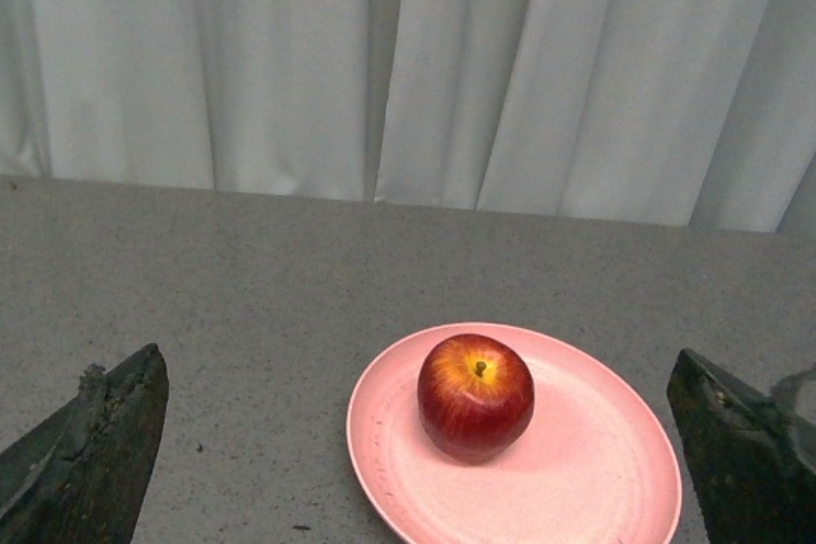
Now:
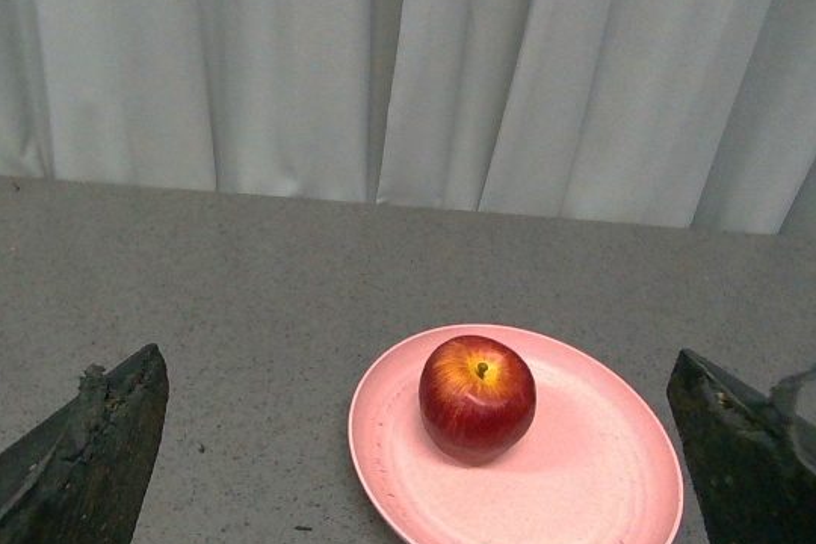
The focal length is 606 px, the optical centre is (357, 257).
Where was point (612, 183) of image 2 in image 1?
[610, 182]
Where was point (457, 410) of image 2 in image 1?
[455, 409]
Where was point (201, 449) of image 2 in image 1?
[199, 448]
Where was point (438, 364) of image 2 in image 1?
[437, 363]
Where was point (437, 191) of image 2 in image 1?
[435, 189]
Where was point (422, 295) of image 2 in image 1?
[420, 294]
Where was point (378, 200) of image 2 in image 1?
[376, 198]
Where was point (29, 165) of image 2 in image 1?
[26, 164]
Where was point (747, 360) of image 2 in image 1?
[745, 358]
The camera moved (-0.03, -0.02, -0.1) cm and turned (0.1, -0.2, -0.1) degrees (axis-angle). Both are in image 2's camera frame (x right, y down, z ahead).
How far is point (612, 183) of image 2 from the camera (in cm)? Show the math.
In image 1: (610, 182)
Lens distortion: small
Without the rotation = (610, 182) rotated by (-0.1, 0.2, 0.1) degrees = (613, 183)
Parallax in x = 613 - 612 = 1 px, too small to triangulate
Depth by eye ≈ 71.8 cm
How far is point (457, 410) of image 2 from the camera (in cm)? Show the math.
In image 1: (455, 409)
Lens distortion: small
Without the rotation = (455, 409) rotated by (-0.1, 0.2, 0.1) degrees = (457, 410)
Parallax in x = 457 - 457 = 0 px, too small to triangulate
Depth by eye ≈ 38.8 cm
